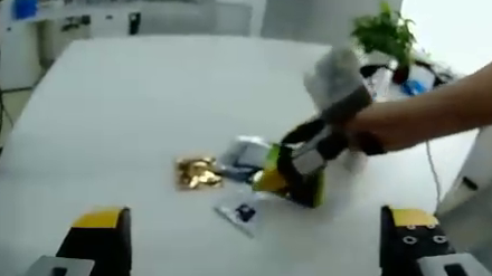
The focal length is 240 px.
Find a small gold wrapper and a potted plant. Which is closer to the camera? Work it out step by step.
Small gold wrapper: at (196, 173), depth ≈ 31.8 cm
Potted plant: at (385, 34), depth ≈ 92.5 cm
Depths: 31.8 < 92.5
Closer: small gold wrapper
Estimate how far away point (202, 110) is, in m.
0.483
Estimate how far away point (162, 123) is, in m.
0.414
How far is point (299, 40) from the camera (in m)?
3.187
